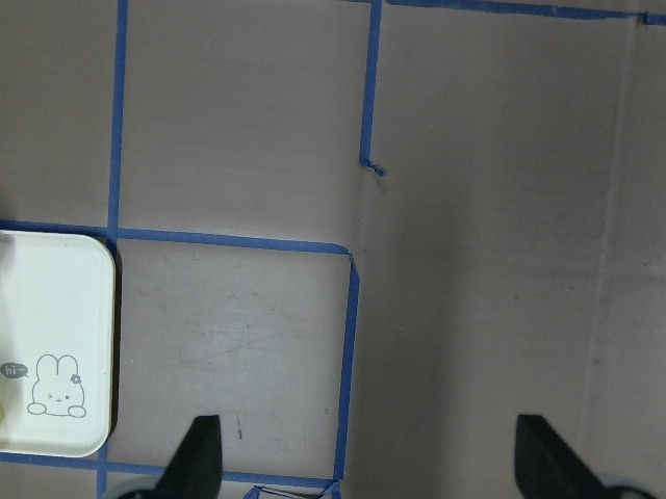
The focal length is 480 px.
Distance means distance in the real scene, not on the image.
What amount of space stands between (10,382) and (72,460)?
0.100m

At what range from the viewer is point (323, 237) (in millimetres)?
471

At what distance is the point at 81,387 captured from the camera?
1.584 feet

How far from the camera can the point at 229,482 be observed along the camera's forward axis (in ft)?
1.607

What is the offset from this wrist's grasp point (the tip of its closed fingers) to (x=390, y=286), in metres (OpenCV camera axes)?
(0.042, -0.023, 0.314)

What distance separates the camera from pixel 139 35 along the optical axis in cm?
45.9

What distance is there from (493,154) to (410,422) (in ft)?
0.908

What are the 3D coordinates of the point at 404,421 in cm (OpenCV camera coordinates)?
(6.9, 17.0, 48.3)

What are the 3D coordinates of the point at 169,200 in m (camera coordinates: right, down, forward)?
(-0.162, -0.050, 0.470)

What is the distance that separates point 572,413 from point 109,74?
0.562 m

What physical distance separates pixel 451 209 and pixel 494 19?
7.22 inches

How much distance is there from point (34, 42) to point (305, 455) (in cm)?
48.3

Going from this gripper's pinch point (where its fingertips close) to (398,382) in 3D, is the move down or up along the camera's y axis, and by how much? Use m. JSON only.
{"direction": "down", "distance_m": 0.073}

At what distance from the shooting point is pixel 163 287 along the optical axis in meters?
0.476

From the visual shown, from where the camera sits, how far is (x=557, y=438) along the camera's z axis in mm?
129

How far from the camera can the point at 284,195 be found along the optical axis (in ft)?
1.537

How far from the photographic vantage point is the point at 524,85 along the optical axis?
0.459 m

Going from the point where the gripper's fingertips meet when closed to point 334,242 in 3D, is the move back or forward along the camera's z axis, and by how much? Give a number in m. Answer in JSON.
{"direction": "forward", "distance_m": 0.311}

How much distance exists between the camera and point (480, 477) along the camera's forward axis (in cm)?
48.7

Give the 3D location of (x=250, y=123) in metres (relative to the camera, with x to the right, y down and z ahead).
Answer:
(-0.082, -0.124, 0.464)

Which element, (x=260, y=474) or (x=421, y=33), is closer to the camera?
(x=421, y=33)

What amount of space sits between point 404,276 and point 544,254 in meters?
0.138

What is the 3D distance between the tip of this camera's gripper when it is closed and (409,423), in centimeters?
34.9
